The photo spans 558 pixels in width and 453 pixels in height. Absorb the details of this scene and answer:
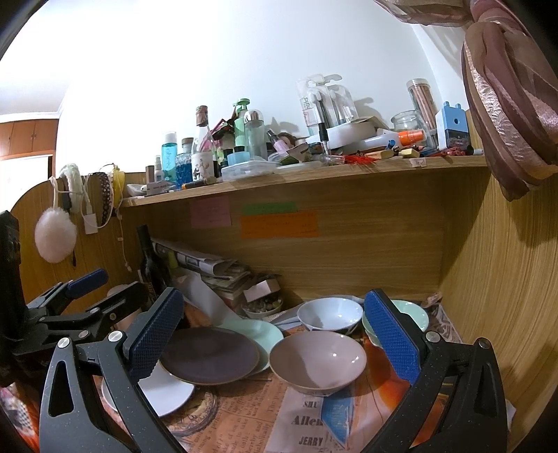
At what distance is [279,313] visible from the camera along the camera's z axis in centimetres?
49.4

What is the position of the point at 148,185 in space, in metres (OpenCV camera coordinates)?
(-0.277, -0.101, 0.417)

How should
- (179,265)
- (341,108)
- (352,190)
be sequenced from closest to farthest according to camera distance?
(341,108)
(352,190)
(179,265)

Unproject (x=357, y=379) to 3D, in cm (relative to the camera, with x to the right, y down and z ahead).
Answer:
(14.5, 25.4, 28.3)

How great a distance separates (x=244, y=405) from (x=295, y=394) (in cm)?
8.5

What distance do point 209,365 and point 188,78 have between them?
81.4 cm

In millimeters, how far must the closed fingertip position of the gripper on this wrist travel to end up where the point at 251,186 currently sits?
213

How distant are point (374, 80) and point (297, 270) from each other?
53.1cm

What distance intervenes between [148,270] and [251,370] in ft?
1.027

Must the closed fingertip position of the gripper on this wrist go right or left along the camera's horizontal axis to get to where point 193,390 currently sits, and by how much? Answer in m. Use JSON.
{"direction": "left", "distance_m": 0.135}

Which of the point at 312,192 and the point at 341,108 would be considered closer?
the point at 341,108

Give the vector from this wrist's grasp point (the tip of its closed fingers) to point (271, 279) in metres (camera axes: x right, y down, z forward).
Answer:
(-0.005, 0.089, 0.418)

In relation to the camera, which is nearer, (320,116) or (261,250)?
(320,116)

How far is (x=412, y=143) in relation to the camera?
24.6 centimetres

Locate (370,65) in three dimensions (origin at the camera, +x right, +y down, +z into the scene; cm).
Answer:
(24.3, -41.1, 37.9)

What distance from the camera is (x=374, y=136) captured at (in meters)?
0.308

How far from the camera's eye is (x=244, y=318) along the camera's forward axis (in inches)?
20.05

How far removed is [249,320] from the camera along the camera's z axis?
1.610 feet

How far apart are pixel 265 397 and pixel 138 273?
45.0 cm

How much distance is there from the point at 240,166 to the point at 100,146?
3.499 ft

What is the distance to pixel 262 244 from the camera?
1.877ft

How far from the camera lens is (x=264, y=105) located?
0.498m

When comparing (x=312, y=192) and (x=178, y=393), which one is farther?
(x=312, y=192)

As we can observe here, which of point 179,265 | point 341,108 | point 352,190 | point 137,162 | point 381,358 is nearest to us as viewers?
point 381,358

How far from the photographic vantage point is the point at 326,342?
35.7 centimetres

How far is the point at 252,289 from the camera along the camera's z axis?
20.55 inches

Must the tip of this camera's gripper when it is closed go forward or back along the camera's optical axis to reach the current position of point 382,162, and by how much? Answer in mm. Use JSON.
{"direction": "forward", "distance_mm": 108}
